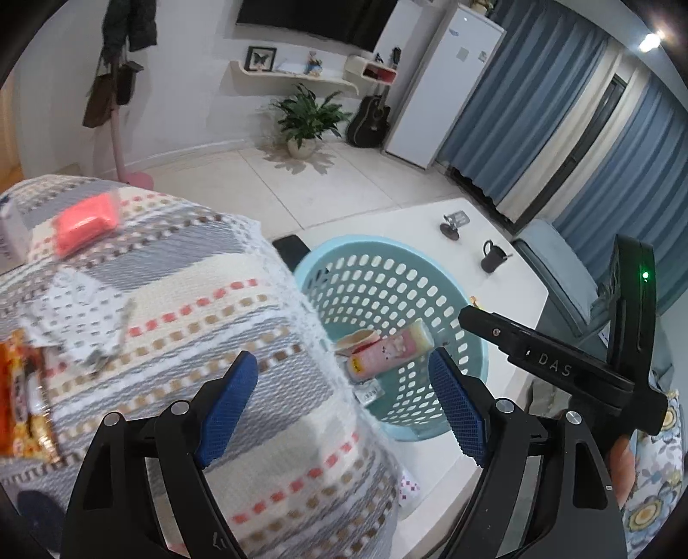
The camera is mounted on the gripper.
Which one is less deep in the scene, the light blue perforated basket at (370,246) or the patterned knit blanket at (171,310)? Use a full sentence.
Comparing the light blue perforated basket at (370,246) with the patterned knit blanket at (171,310), the nearer to the camera is the patterned knit blanket.
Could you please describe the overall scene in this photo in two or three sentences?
A black gripper with blue pads reaches over a table partly covered by a striped woven cloth, where a light blue basket holds a few items. Behind it is a room with a tiled floor, a leafy potted plant, a guitar, a tall white cabinet-like unit and a wall-mounted screen. Blue curtains hang on the right side.
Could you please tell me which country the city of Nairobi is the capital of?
Kenya
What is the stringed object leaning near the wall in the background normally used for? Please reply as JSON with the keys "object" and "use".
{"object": "guitar", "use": "playing music"}
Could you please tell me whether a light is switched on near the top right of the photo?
Yes, a bright light is on.
